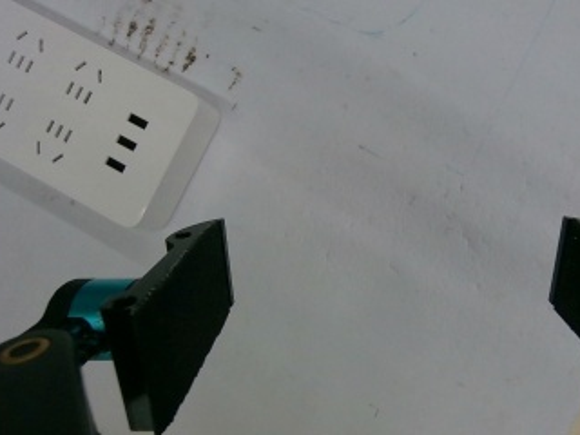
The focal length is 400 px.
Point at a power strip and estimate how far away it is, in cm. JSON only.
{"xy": [82, 116], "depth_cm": 22.7}
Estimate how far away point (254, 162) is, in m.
0.248
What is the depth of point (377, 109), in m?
0.243
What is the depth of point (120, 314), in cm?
6.2
